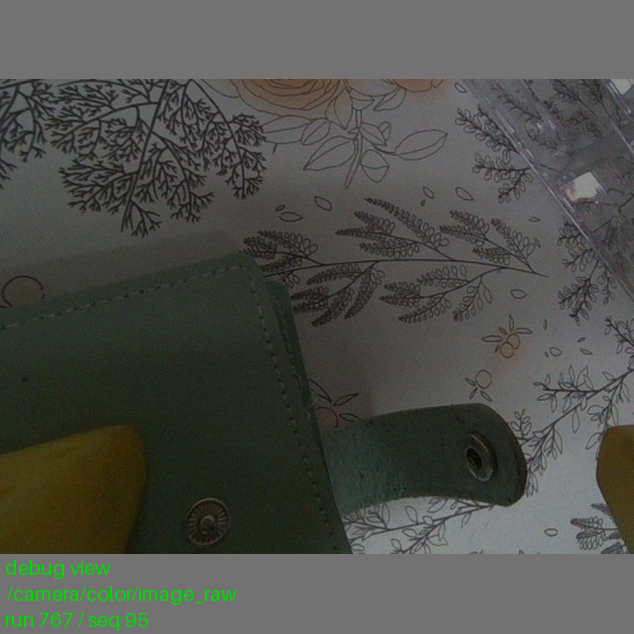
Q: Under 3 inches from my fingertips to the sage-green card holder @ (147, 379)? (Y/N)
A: Y.
